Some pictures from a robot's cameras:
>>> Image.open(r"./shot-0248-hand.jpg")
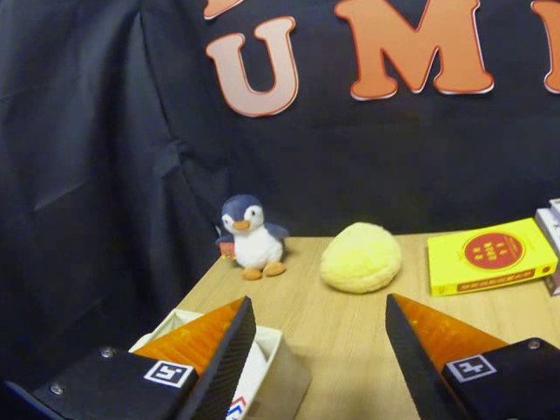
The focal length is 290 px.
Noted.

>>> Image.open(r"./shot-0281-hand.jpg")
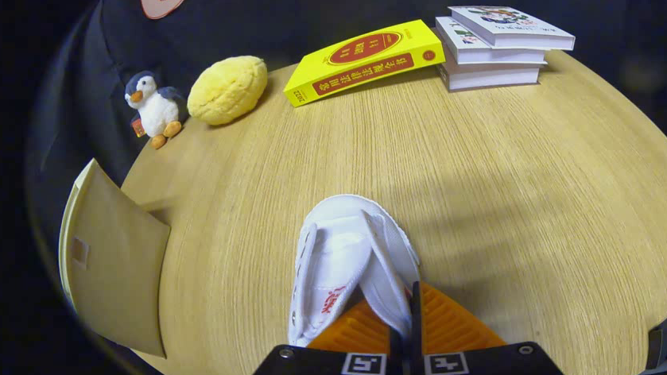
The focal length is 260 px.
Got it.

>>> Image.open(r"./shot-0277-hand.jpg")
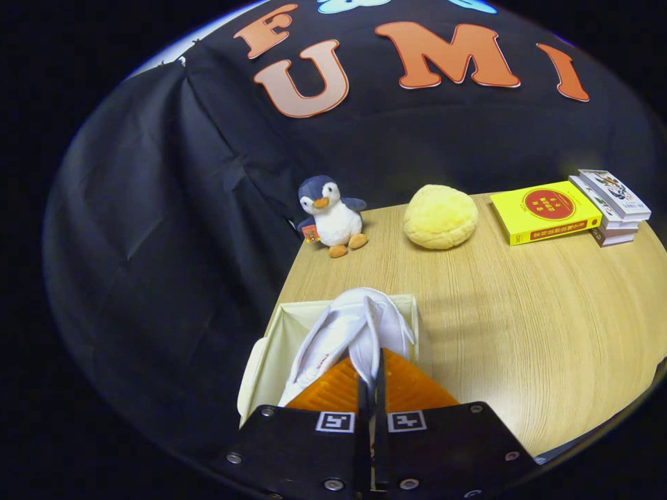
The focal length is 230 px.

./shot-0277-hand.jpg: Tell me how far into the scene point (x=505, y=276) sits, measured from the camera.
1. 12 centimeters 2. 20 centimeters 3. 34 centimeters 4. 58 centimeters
3

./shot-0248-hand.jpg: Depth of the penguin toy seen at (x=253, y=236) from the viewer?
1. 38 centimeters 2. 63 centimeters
2

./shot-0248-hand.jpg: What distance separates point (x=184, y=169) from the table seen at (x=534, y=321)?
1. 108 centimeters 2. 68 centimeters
1

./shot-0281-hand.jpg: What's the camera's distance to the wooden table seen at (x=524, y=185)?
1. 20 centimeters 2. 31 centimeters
1

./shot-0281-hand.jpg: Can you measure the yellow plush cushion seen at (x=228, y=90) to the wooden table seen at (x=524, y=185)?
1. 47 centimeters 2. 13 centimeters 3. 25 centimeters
1

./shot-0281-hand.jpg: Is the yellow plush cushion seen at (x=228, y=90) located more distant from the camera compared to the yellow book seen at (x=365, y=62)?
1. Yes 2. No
1

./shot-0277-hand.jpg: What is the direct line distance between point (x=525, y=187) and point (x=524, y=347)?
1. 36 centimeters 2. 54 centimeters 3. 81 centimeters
2

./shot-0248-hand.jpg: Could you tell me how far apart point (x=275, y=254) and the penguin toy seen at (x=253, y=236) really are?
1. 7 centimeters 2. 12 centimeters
1

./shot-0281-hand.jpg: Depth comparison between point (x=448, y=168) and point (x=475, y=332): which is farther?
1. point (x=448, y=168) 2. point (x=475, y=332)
1

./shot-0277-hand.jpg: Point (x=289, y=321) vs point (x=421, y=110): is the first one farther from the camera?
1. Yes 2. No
2

